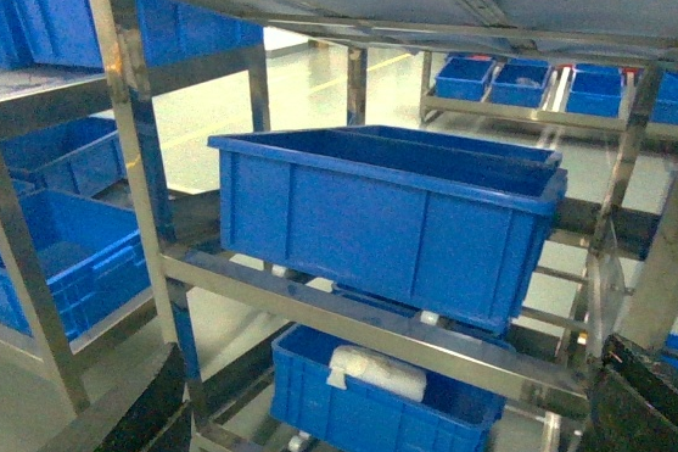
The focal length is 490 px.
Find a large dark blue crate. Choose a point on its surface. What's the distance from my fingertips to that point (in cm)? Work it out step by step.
Where the fingertips would meet: pixel (389, 360), depth: about 10.0 cm
Large dark blue crate: pixel (430, 442), depth: about 83.9 cm
Forward = object depth - fingertip depth = 83.9 - 10.0 = 73.9 cm
Right of the fingertips: about 13.3 cm
Down from the fingertips: about 30.9 cm
Total distance = sqrt(forward^2 + right^2 + down^2) = sqrt(73.9^2 + 13.3^2 + 30.9^2) = 81.2 cm
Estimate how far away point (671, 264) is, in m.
0.417
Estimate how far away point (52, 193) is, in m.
1.313
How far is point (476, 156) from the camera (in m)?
0.887
